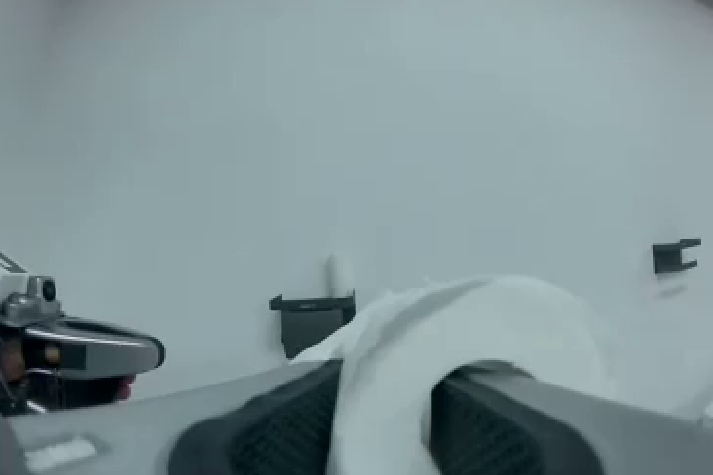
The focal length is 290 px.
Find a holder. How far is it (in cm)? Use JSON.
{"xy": [312, 320], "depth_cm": 61.0}
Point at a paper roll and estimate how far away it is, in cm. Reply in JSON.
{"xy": [386, 413], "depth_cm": 9.0}
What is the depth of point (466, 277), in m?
0.75
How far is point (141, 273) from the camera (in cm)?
66.3
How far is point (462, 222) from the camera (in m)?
0.77
